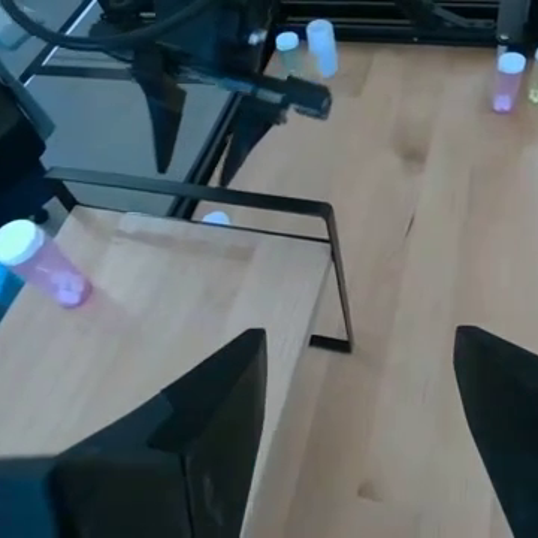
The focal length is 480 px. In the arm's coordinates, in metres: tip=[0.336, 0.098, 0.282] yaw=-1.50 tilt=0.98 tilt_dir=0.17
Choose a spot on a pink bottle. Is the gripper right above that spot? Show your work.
Pink bottle: pixel (26, 251)
Spot straight below the gripper: (396, 516)
Offset right in the image ≈ -0.185 m
Offset up in the image ≈ 0.105 m
Image right, in the arm's axes = (cos(yaw), sin(yaw)) = (cos(-1.50), sin(-1.50)) = (0.071, -0.997)
Image up, in the arm's axes = (-sin(yaw), cos(yaw)) = (0.997, 0.071)
Move = offset right · image right + offset up · image up = -0.185 · (0.071, -0.997) + 0.105 · (0.997, 0.071) = (0.092, 0.192) m
New position = tip + move = (0.336, 0.098) + (0.092, 0.192) = (0.428, 0.290) m
Length of the move = √(0.092² + 0.192²) = 0.213 m
Lined up (within 0.02 m)? 0.213 ≥ 0.02, so no
